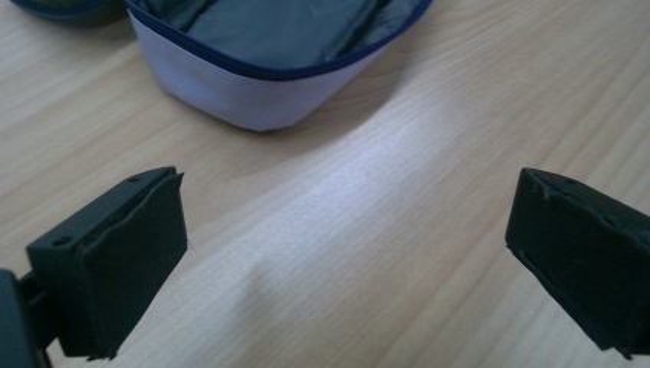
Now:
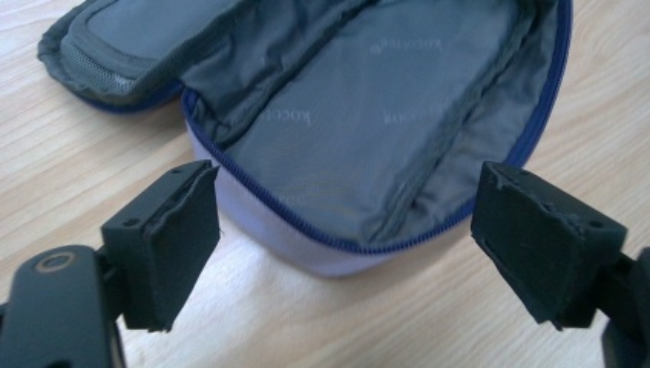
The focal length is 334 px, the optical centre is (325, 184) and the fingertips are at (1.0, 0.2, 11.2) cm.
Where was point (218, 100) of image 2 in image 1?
[160, 3]
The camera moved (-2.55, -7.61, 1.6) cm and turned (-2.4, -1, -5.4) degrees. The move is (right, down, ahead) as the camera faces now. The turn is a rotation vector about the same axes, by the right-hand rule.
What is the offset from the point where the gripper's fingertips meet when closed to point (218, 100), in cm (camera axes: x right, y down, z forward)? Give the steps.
Match in image 1: (160, 3)
Lens distortion: small
Without the rotation = (160, 3) rotated by (2.4, 1, 5.4) degrees = (182, -29)
Disparity in y = -29 - 100 = -129 px
Pixels from centre = -29 - 184 = -213 px
Depth = (focal length * move down - pixels from centre * move ahead) / disparity = (334 * (-7.61) - (-213) * 1.6) / (-129) = (-2541.74 - (-340.8)) / (-129) = -2200.94 / (-129) = 17.1 cm
Right of the camera = (x - centre x) * depth / focal length = (218 - 325) * 17.1 / 334 = -5.5 cm
Down from the camera = (y - centre y) * depth / focal length = (100 - 184) * 17.1 / 334 = -4.3 cm
Offset = (right, down, depth) - fingertips = (-5.5, -4.3, 17.1) - (1.0, 0.2, 11.2) = (-6.5, -4.5, 5.9) cm
Would closing now pinch that exact spot? no
